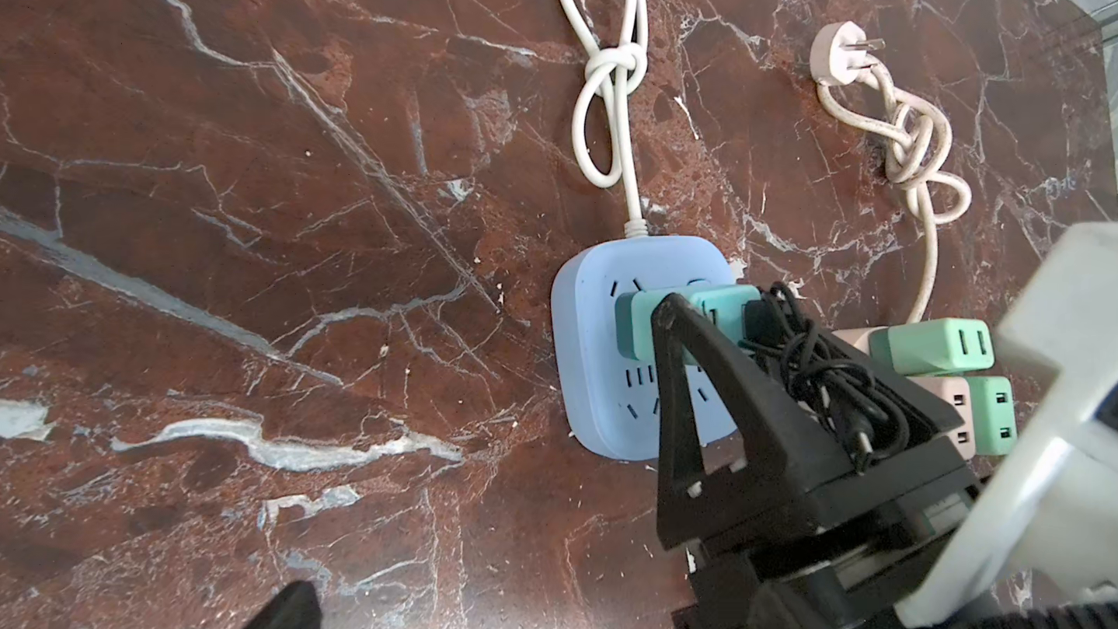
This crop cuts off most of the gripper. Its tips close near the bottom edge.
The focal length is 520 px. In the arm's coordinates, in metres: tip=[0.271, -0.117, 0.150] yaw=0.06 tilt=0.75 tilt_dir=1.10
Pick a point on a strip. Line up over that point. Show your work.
Strip: at (593, 369)
Spot straight below the gripper: (390, 499)
Error right in the image ≈ 0.082 m
Error up in the image ≈ 0.051 m
Image right, in the arm's axes = (cos(yaw), sin(yaw)) = (cos(0.06), sin(0.06)) = (0.998, 0.060)
Image up, in the arm's axes = (-sin(yaw), cos(yaw)) = (-0.060, 0.998)
Move = error right × image right + error up × image up = 0.082 × (0.998, 0.060) + 0.051 × (-0.060, 0.998) = (0.079, 0.056) m
New position = tip + move = (0.271, -0.117) + (0.079, 0.056) = (0.350, -0.061) m
Length of the move = √(0.079² + 0.056²) = 0.097 m
Lined up already (within 0.02 m)? 0.097 ≥ 0.02, so no
